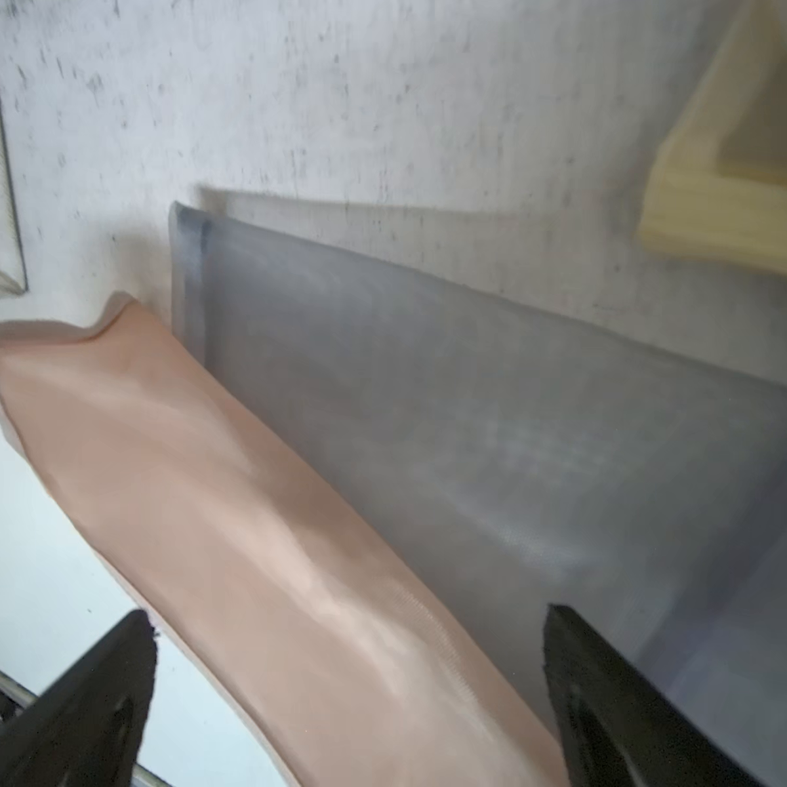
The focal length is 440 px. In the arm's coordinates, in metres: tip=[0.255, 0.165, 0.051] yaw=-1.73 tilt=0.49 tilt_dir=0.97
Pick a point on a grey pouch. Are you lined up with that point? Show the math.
Grey pouch: pixel (484, 422)
Spot straight below the gripper: (410, 523)
Gap right in the picture ≈ 0.020 m
Gap up in the picture ≈ 0.035 m
Picture right, in the arm's axes = (cos(yaw), sin(yaw)) = (cos(-1.73), sin(-1.73)) = (-0.159, -0.987)
Picture up, in the arm's axes = (-sin(yaw), cos(yaw)) = (0.987, -0.159)
Move = gap right × picture right + gap up × picture up = 0.020 × (-0.159, -0.987) + 0.035 × (0.987, -0.159) = (0.031, -0.025) m
Target = tip + move = (0.255, 0.165) + (0.031, -0.025) = (0.286, 0.140) m
Length of the move = √(0.031² + (-0.025)²) = 0.040 m
Lined up (within 0.02 m)? 0.040 ≥ 0.02, so no
